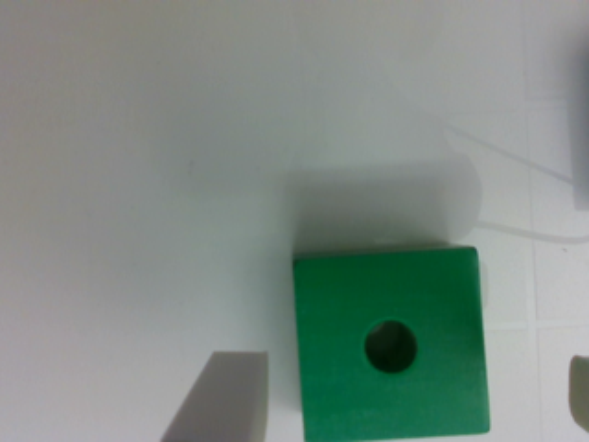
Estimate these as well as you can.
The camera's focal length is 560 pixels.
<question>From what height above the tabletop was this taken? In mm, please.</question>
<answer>210 millimeters</answer>
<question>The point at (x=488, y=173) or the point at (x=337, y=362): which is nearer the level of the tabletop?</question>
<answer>the point at (x=488, y=173)</answer>
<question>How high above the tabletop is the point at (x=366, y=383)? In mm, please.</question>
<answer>29 millimeters</answer>
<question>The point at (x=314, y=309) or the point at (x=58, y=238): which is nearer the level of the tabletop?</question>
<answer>the point at (x=58, y=238)</answer>
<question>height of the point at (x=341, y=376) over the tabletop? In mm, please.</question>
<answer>28 millimeters</answer>
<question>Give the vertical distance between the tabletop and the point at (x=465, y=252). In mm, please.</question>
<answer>29 millimeters</answer>
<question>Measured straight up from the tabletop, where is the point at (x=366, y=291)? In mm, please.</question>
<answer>29 millimeters</answer>
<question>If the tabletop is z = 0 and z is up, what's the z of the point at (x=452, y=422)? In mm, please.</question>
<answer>29 millimeters</answer>
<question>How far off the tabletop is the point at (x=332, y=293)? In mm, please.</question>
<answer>29 millimeters</answer>
